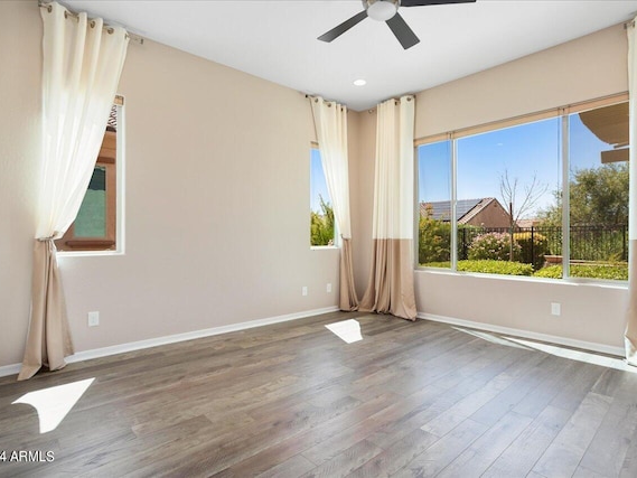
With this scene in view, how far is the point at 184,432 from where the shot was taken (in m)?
2.06

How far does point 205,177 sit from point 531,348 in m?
3.75

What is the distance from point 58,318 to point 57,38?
2301 mm

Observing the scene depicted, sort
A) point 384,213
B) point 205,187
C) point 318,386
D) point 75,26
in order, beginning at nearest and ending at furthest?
1. point 318,386
2. point 75,26
3. point 205,187
4. point 384,213

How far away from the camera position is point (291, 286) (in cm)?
482

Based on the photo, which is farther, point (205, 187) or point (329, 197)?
point (329, 197)

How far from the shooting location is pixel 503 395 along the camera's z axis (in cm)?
245

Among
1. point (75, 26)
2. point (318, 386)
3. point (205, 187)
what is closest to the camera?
point (318, 386)

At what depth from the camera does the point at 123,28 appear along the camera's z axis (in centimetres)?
339

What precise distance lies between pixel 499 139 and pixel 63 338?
16.0 ft

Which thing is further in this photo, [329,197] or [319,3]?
[329,197]

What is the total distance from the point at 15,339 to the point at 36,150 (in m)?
1.53

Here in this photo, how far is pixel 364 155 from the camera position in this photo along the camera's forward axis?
5.62 metres

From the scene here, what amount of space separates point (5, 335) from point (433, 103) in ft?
16.5

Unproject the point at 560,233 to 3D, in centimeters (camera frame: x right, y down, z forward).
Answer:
(254, -6, 371)

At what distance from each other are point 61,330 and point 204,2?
9.68ft

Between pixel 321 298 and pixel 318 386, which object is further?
pixel 321 298

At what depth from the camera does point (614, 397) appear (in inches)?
94.0

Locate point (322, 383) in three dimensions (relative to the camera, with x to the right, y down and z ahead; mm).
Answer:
(37, 1078, 2716)

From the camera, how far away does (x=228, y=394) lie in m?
2.54

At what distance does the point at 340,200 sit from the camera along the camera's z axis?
17.4ft

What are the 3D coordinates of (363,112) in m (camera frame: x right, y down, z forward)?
(0.70, -1.97, 5.63)

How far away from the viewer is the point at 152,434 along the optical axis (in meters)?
2.04
